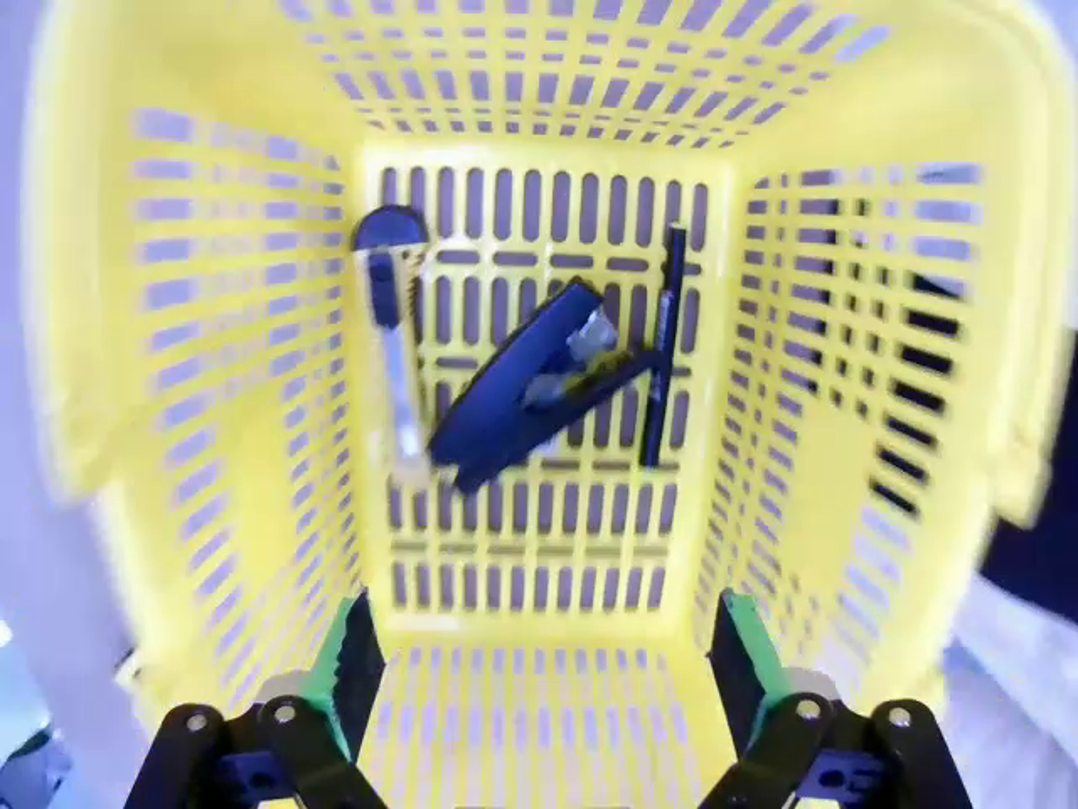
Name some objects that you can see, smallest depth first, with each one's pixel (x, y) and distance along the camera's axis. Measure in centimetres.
yellow plastic basket: [873, 196], 18.1 cm
black pen: [676, 241], 28.3 cm
black stapler: [560, 364], 29.5 cm

